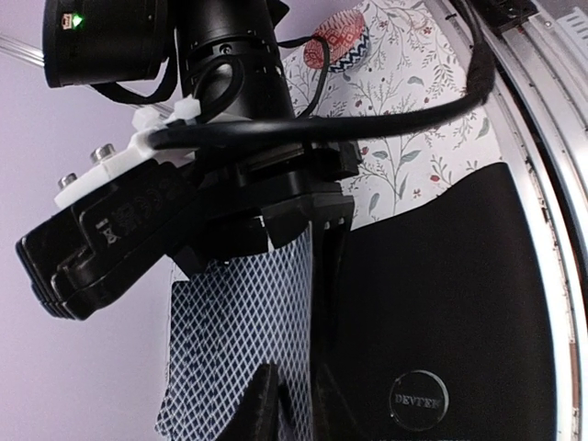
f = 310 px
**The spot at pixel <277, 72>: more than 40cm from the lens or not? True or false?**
false

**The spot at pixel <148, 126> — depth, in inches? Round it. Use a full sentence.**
From the lens, the spot at pixel <148, 126> is about 3in away.

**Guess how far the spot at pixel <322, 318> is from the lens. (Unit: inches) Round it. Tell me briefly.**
The spot at pixel <322, 318> sits 5in from the camera.

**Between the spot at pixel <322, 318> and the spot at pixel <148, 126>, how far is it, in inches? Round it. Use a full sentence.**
Measured in 3D, the distance from the spot at pixel <148, 126> to the spot at pixel <322, 318> is 4in.

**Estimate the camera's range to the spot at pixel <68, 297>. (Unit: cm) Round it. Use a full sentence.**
In this image, the depth of the spot at pixel <68, 297> is roughly 6cm.

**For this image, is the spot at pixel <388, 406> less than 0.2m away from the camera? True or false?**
false

